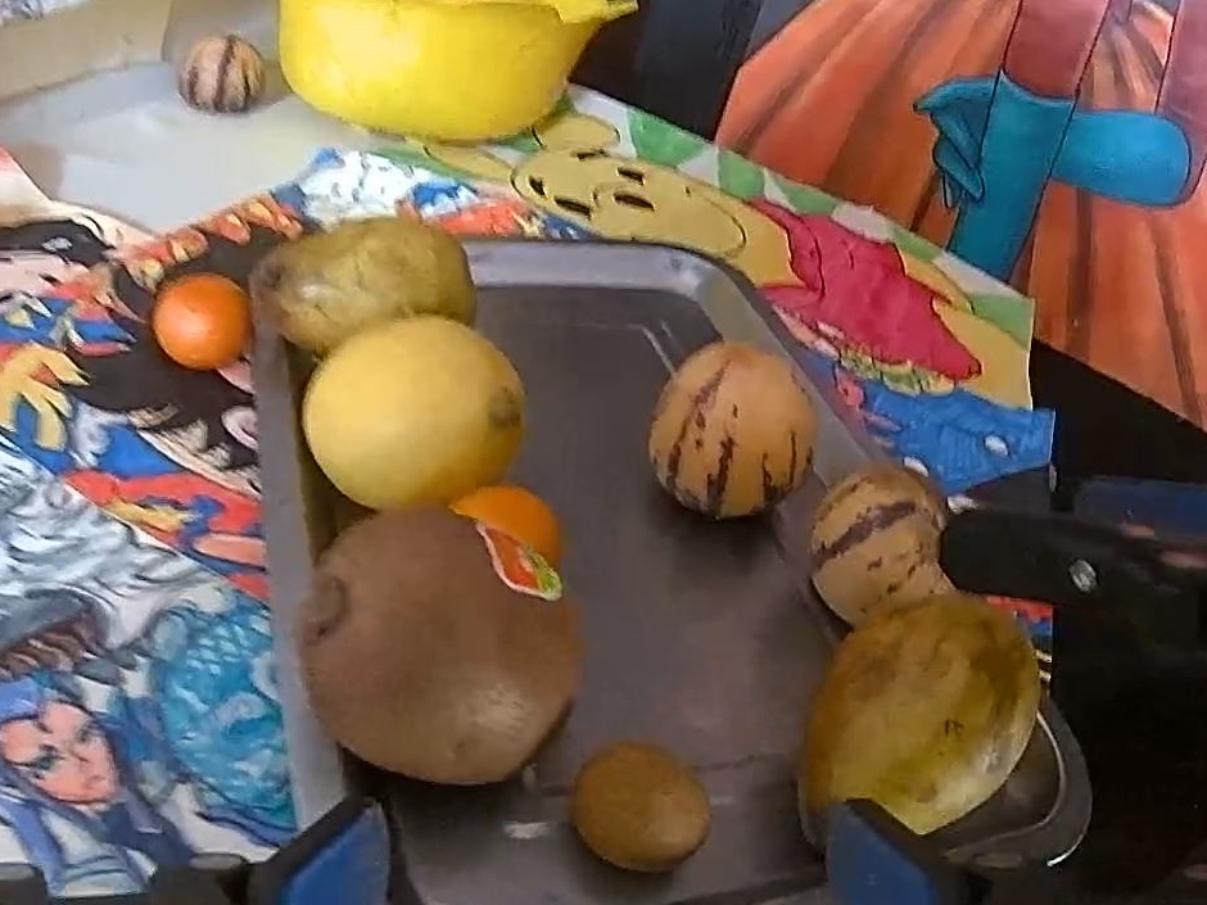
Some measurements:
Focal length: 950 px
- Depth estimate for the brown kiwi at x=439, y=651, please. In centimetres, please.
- 17.5 cm from the camera.
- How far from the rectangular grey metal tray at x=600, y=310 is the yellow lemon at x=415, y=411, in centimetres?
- It comes to 16.6 cm.
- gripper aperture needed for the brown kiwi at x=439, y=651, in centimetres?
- 5.6 cm or so.
